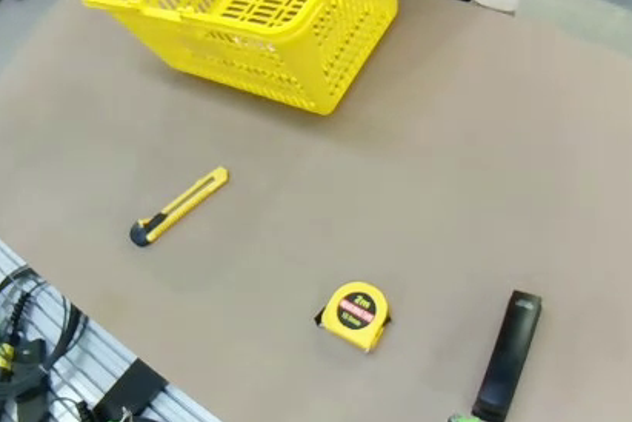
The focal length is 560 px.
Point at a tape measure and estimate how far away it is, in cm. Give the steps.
Position in the image: (357, 313)
Endpoints: (342, 338), (372, 285)
Apparent span = √((372 − 342)² + (338 − 285)²) = 61 px
True span ≈ 6.0 cm
Distance = focal length × true span / apparent span = 560 × 6.0 / 61 = 55.1 cm
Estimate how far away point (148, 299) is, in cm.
64.8
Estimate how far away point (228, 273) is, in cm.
62.4
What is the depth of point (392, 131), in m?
0.62
